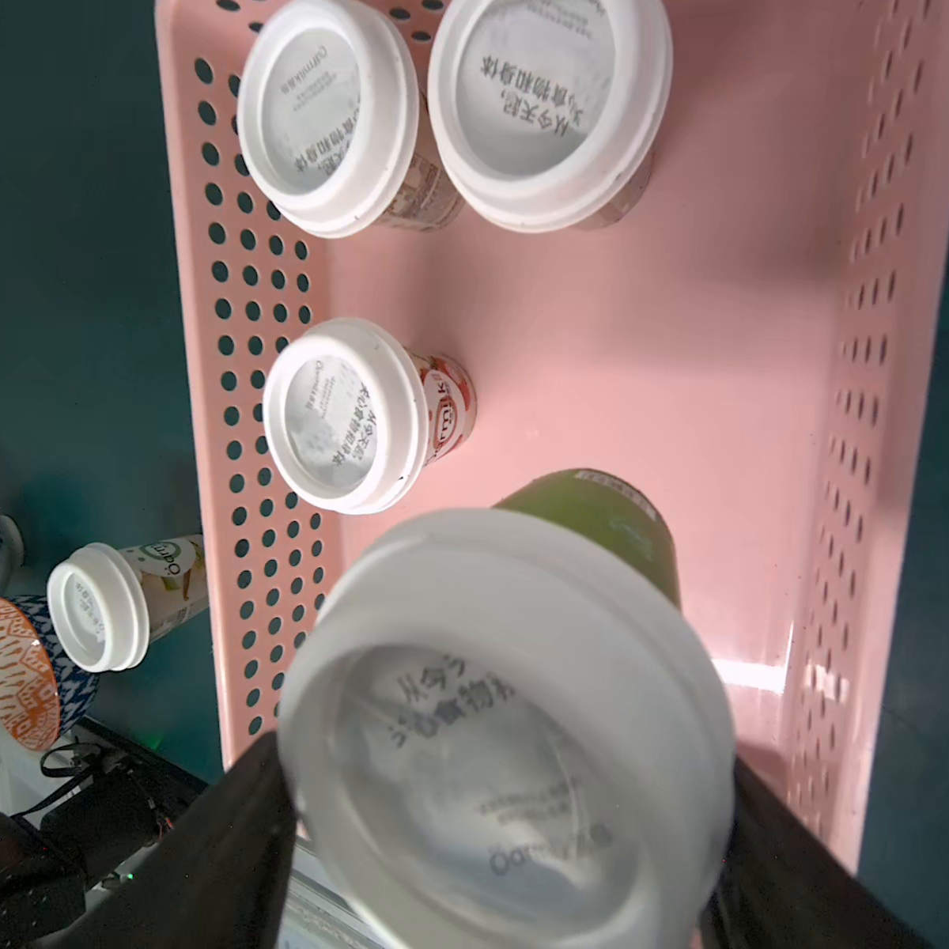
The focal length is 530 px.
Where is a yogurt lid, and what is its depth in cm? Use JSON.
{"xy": [331, 81], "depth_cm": 18.8}
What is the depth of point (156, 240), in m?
0.360
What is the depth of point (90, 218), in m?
0.389
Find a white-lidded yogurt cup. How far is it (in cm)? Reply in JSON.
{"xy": [548, 73], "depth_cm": 15.8}
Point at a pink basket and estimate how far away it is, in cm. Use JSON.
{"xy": [701, 347], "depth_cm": 21.6}
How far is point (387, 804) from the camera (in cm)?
8.7
